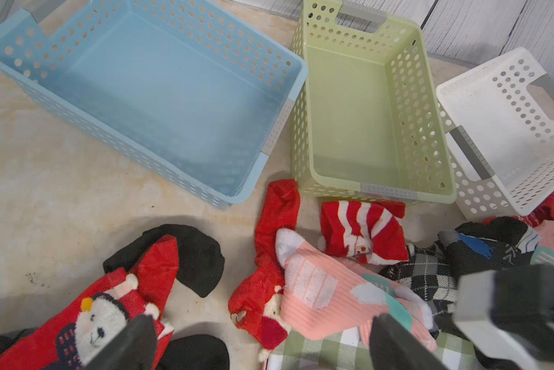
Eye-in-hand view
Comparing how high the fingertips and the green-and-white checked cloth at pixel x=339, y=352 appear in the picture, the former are higher.
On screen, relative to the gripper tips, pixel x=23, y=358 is lower.
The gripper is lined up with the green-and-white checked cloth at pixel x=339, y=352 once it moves 9.8 centimetres to the right and 22.9 centimetres down.
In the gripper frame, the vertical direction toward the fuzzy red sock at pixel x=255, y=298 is down.
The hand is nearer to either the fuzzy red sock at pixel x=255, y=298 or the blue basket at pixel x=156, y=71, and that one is the fuzzy red sock.
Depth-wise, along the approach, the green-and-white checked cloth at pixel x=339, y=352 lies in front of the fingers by 12.6 centimetres.
